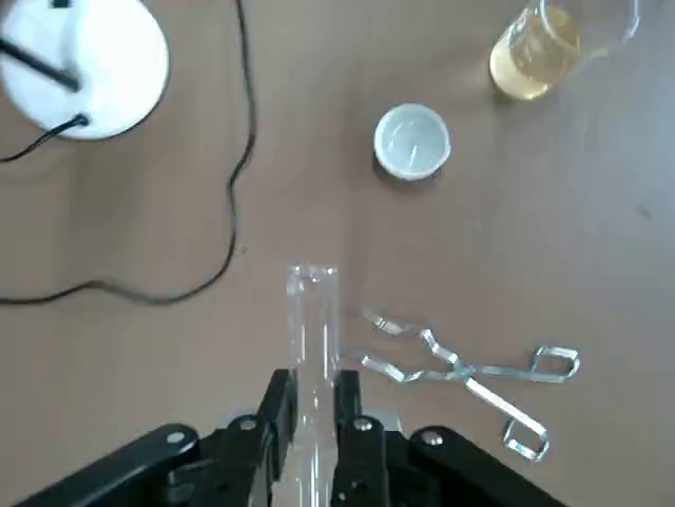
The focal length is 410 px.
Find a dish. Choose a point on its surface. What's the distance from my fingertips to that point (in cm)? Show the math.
Where the fingertips would meet: at (317, 392), depth ≈ 15.6 cm
Dish: at (412, 141), depth ≈ 37.0 cm
Ahead = object depth - fingertip depth = 37.0 - 15.6 = 21.4 cm
Right of the fingertips ≈ 7.5 cm
Down from the fingertips ≈ -15.7 cm
Straight-line distance = sqrt(ahead^2 + right^2 + down^2) = sqrt(21.4^2 + 7.5^2 + (-15.7)^2) = 27.6 cm
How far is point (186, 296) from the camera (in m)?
0.374
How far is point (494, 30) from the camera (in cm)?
39.6
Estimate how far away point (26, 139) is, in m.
0.363
